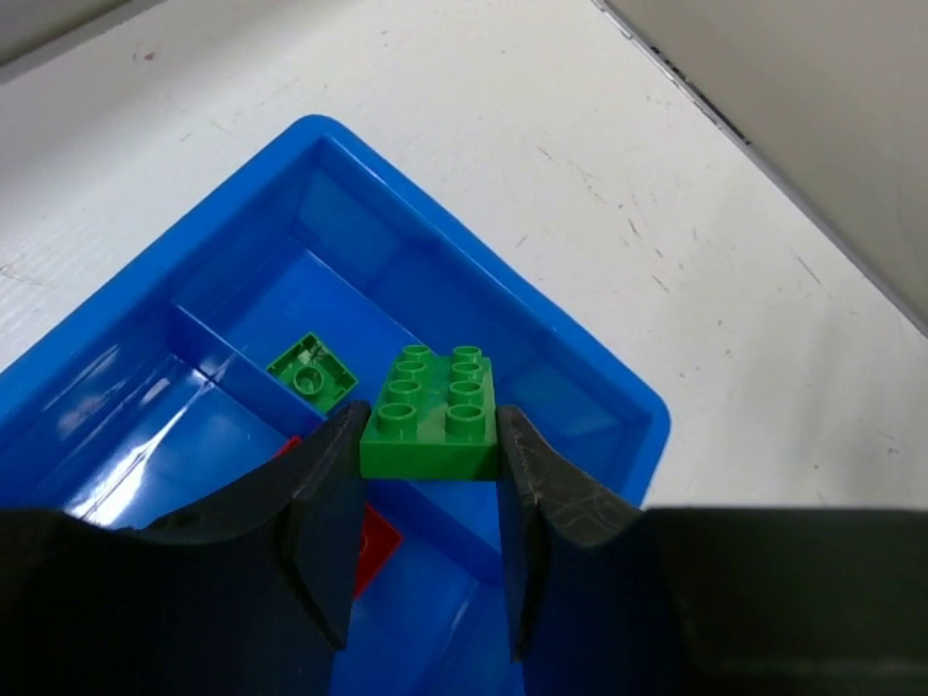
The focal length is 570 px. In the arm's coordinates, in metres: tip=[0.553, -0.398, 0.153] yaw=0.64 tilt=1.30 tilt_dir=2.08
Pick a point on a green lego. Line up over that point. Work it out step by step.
Green lego: at (429, 431)
Going straight down, the gripper lands at: (432, 417)
Gap right in the picture ≈ -0.005 m
Gap up in the picture ≈ -0.007 m
Picture right, in the arm's axes = (cos(yaw), sin(yaw)) = (cos(0.64), sin(0.64)) = (0.802, 0.597)
Picture up, in the arm's axes = (-sin(yaw), cos(yaw)) = (-0.597, 0.802)
Move = gap right × picture right + gap up × picture up = -0.005 × (0.802, 0.597) + (-0.007) × (-0.597, 0.802) = (0.000, -0.009) m
Goal = tip + move = (0.553, -0.398) + (0.000, -0.009) = (0.553, -0.407) m
Length of the move = √(0.000² + (-0.009)²) = 0.009 m
Lined up already (within 0.02 m)? 0.009 < 0.02, so yes
